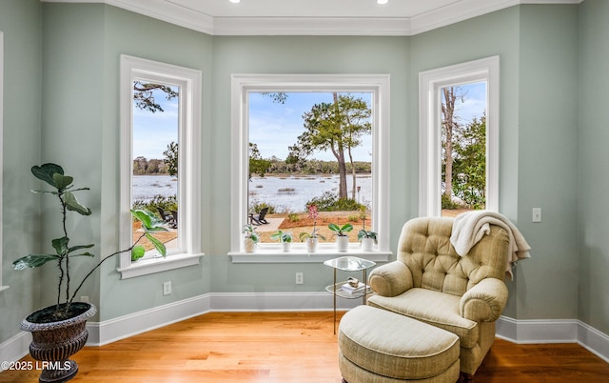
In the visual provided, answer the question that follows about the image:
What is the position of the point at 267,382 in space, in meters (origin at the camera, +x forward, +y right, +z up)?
(2.04, -0.24, -1.24)

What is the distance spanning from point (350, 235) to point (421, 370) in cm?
173

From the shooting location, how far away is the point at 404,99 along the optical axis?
3080 mm

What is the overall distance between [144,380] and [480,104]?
345 centimetres

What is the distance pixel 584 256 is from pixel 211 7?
12.3 ft

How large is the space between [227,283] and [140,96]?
194 centimetres

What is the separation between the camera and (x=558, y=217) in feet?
8.33

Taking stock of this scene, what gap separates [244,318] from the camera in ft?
9.74

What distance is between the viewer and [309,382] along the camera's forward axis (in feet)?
6.70

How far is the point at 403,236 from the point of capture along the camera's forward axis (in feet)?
8.57

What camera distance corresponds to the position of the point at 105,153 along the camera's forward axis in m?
2.55

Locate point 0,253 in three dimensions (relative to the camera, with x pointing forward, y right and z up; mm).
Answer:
(2176, -2105, -431)

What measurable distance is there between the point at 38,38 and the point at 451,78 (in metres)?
3.50

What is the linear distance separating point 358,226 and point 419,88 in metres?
1.49

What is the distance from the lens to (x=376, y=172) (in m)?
3.20

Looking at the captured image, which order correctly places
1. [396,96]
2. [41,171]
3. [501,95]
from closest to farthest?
1. [41,171]
2. [501,95]
3. [396,96]

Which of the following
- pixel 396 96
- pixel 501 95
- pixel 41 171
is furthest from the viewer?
pixel 396 96

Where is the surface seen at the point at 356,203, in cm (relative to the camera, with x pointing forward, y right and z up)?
(329, 54, -12)

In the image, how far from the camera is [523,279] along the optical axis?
2.55 m

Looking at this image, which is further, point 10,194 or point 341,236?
point 341,236

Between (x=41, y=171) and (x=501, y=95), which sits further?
(x=501, y=95)

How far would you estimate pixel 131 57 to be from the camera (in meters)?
2.64
